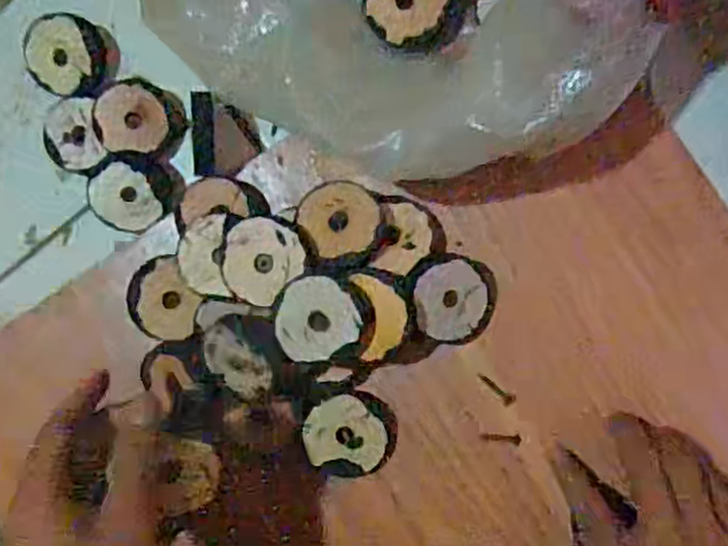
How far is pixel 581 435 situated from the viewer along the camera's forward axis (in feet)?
1.402

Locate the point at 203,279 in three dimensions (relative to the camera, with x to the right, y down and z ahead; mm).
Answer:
(-91, 4, 418)

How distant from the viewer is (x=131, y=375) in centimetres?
45.0

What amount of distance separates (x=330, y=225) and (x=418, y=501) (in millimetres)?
171

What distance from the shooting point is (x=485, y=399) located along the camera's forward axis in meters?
0.441

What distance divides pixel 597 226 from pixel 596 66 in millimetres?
122

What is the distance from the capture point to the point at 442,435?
44.2 cm

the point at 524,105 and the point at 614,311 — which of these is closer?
the point at 524,105

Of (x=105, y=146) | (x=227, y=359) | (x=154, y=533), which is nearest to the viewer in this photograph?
(x=154, y=533)

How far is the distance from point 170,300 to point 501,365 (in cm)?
20.3

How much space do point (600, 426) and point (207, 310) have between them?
235 millimetres

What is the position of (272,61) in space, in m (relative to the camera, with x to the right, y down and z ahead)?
(-0.054, -0.124, 0.433)

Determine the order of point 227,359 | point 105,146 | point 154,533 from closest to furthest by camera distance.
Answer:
point 154,533 → point 227,359 → point 105,146

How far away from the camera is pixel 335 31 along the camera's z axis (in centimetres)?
43.1

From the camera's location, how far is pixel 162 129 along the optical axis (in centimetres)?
46.6

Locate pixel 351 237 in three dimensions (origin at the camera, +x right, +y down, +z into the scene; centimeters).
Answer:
(-0.7, -2.0, 41.9)

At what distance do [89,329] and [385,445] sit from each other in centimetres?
20.1

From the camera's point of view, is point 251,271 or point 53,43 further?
point 53,43

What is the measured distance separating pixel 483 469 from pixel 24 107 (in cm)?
37.5

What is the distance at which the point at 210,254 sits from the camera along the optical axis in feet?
1.382

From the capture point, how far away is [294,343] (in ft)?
1.292

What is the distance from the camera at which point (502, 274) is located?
0.439 m

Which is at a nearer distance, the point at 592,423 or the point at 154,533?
the point at 154,533
